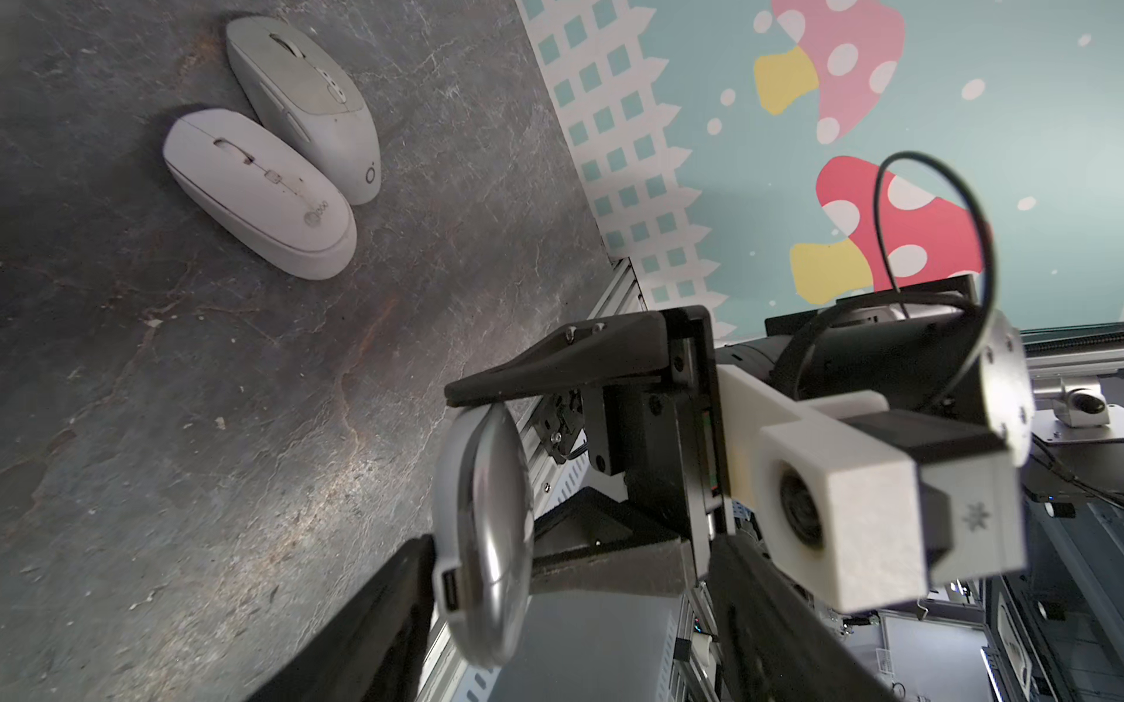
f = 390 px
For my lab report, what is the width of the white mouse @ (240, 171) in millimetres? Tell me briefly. 58 millimeters wide.
